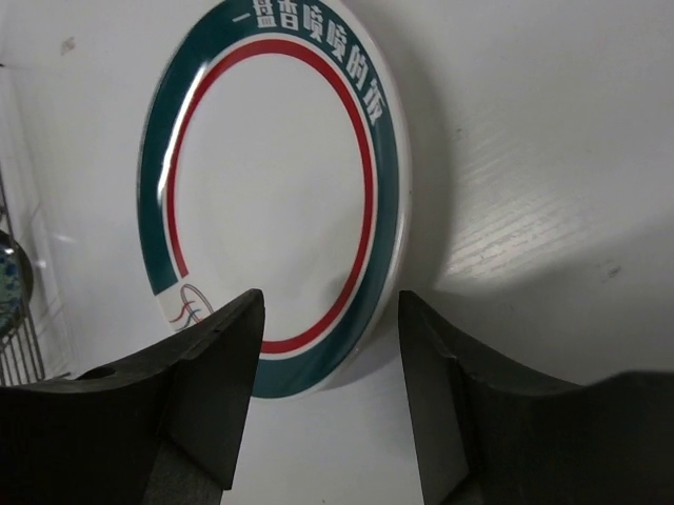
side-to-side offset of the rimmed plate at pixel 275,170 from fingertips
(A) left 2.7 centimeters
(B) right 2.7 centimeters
(A) left 2.7 centimeters

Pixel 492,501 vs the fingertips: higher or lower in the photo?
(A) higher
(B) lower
(B) lower

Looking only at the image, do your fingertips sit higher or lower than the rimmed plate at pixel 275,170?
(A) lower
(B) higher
(A) lower

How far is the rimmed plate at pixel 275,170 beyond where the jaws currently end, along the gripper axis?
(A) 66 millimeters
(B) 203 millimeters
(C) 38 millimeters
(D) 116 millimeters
(A) 66 millimeters

